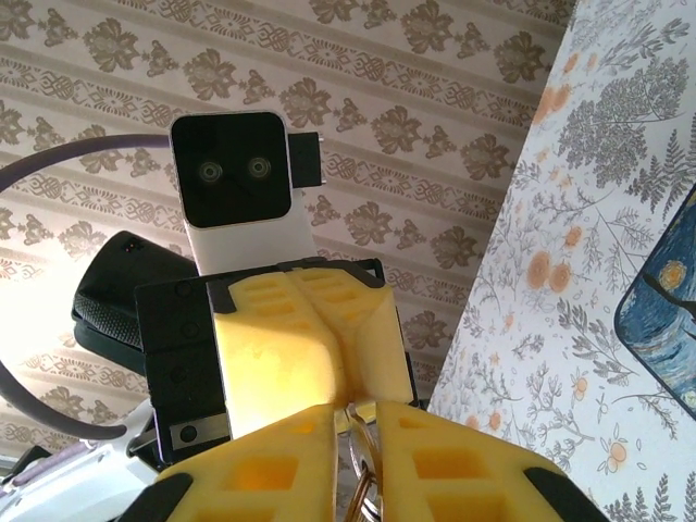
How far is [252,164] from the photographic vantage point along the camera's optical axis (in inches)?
6.55

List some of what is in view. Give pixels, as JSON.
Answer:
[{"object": "thin brassy ring", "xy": [364, 484]}]

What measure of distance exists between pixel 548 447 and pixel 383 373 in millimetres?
318

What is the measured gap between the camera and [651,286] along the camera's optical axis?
193 millimetres

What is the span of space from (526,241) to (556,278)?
0.273 ft

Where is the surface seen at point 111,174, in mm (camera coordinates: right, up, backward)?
(-348, 125, -611)

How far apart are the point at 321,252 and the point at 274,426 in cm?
57.6

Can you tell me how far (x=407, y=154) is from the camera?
24.38 inches

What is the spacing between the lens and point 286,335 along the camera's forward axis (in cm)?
9.4

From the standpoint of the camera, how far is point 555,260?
0.408m

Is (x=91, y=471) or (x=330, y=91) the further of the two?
(x=330, y=91)

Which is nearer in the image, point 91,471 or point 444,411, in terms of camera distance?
point 91,471

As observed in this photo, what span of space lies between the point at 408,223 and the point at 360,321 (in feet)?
1.822

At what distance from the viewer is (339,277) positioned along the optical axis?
140mm

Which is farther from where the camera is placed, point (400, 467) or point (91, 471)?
point (91, 471)

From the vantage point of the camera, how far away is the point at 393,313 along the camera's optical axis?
11.4 cm

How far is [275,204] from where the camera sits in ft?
0.568

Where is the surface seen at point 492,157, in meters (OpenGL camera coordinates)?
(0.207, 0.152, -0.623)
